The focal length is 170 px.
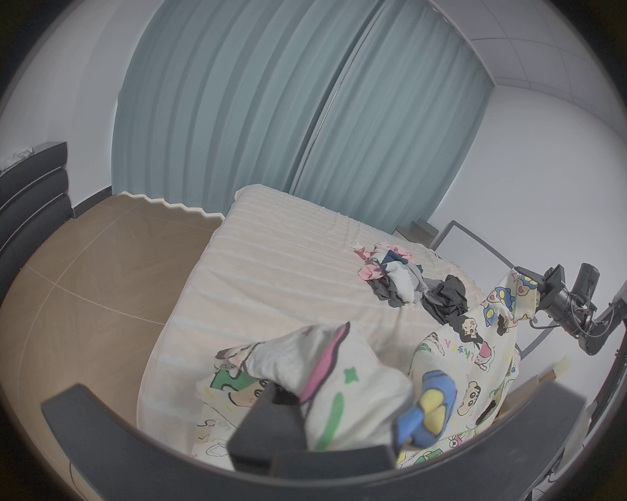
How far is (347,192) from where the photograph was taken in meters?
1.483

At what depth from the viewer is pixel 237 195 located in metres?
1.080

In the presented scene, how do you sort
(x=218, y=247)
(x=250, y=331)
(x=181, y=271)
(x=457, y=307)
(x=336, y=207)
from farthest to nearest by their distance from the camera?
1. (x=336, y=207)
2. (x=181, y=271)
3. (x=457, y=307)
4. (x=218, y=247)
5. (x=250, y=331)

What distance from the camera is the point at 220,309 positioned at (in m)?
0.307

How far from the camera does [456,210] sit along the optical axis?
5.076 ft

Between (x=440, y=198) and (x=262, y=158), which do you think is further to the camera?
(x=440, y=198)

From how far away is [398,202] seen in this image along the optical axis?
5.464 feet

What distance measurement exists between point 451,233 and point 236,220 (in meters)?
2.067

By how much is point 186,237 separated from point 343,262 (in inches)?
41.38

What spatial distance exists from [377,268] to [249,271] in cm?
48.4

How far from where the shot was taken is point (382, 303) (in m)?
0.548

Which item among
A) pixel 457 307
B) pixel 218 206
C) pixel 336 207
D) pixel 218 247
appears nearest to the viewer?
pixel 218 247

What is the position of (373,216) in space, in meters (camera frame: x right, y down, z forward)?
(0.624, -0.349, 1.699)

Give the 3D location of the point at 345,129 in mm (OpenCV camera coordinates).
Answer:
(257, -950, 1152)

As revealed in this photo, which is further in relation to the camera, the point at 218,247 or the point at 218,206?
the point at 218,206

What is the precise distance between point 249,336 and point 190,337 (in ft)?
0.353

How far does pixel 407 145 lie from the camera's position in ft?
4.280

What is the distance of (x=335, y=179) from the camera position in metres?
1.393

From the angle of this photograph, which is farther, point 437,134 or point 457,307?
point 437,134

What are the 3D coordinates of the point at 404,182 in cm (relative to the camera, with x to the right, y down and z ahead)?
(93.2, -69.0, 152.8)

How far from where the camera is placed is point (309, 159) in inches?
48.15

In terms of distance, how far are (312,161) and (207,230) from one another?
976mm

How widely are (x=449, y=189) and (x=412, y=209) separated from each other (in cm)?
59.9
